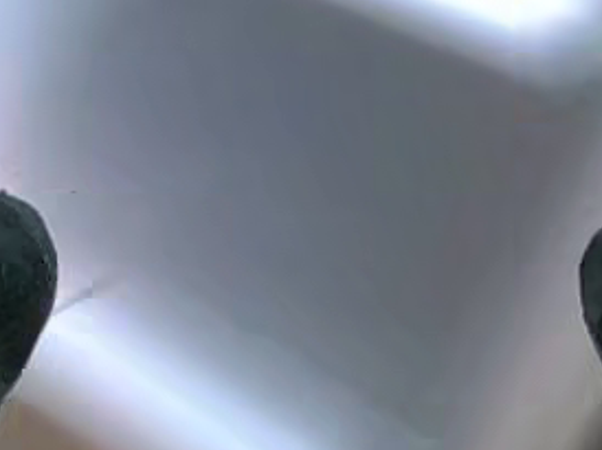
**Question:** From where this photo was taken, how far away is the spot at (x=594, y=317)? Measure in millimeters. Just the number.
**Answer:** 109

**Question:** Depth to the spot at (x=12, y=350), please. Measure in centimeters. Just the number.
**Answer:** 9.6

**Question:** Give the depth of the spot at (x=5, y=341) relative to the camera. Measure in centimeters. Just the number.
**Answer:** 9.2

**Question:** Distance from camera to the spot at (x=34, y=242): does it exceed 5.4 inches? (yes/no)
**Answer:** No.

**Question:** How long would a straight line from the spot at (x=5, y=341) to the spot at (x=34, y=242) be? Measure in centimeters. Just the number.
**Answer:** 1.2

